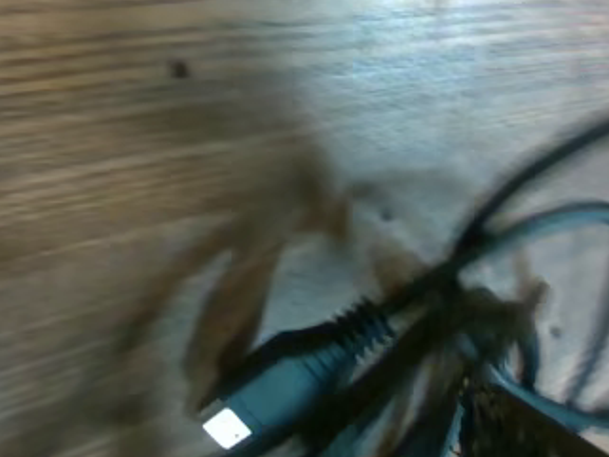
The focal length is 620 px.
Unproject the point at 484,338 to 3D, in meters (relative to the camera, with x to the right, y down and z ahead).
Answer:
(0.056, 0.034, 0.204)

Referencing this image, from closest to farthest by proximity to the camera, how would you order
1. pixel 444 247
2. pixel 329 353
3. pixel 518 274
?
pixel 329 353, pixel 444 247, pixel 518 274

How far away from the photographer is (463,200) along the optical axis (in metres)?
0.189

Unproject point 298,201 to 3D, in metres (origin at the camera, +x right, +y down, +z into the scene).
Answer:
(-0.002, -0.007, 0.152)

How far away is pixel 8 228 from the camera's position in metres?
0.112

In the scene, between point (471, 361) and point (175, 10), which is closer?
point (175, 10)

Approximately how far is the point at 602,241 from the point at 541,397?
0.214ft

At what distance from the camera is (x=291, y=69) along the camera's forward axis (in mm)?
138

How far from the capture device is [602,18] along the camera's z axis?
0.199m

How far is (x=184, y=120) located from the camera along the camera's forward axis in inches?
4.99

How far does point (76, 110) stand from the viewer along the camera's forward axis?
4.43 inches

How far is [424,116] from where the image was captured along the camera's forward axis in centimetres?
16.7

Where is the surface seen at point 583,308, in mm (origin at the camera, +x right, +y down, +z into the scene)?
(107, 30, 253)

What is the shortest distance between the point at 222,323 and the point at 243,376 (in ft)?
0.050

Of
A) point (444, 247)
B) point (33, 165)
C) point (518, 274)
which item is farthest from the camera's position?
point (518, 274)

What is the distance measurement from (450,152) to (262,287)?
67 mm

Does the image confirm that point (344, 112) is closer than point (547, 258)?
Yes

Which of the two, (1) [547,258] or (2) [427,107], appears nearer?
(2) [427,107]

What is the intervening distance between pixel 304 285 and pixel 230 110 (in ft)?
0.173

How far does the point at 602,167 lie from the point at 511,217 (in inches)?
1.86

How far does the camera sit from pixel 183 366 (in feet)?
0.486

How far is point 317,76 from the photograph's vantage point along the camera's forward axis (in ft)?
0.469
